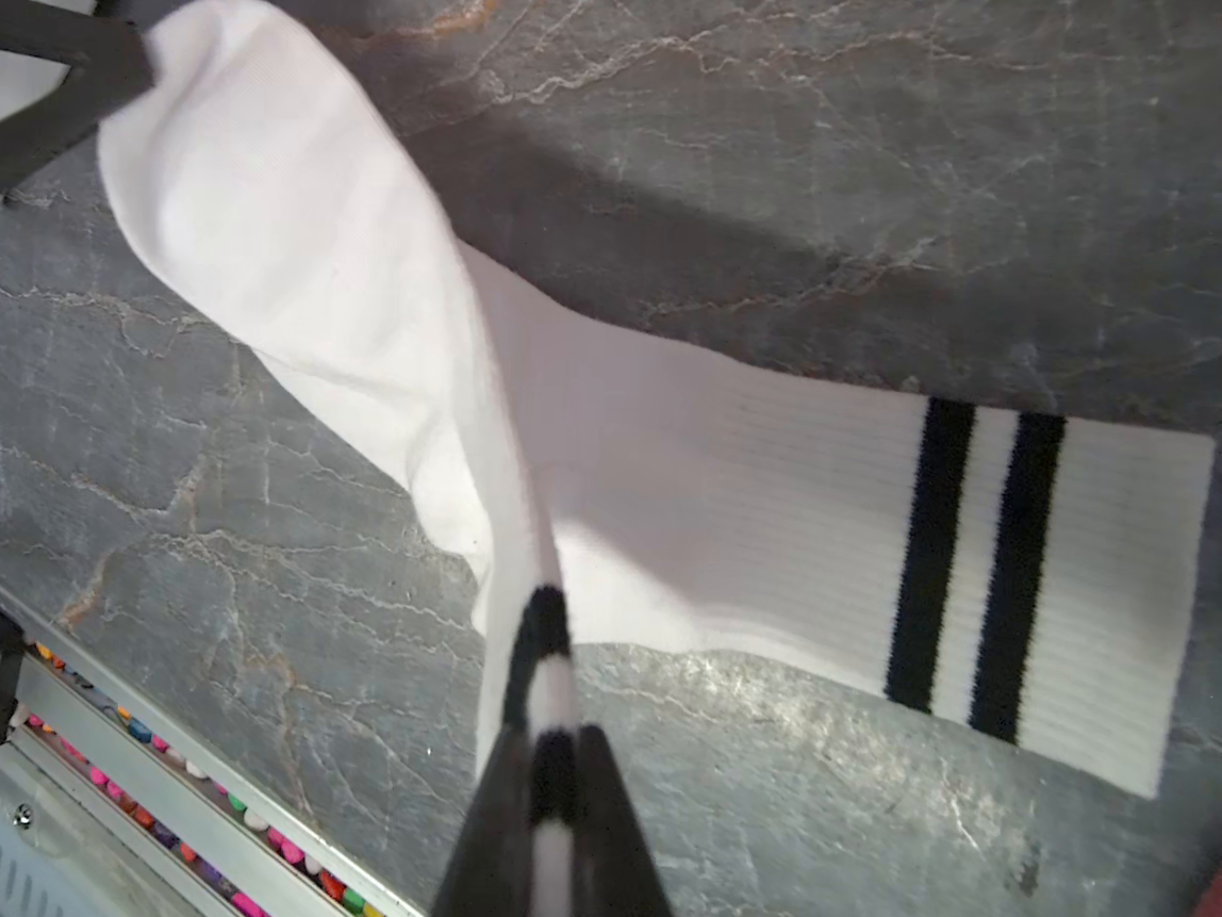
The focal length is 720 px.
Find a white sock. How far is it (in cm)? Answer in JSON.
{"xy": [760, 509], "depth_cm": 19.0}
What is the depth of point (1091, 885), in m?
0.162
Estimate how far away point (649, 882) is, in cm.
6.8
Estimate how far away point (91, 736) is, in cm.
29.6
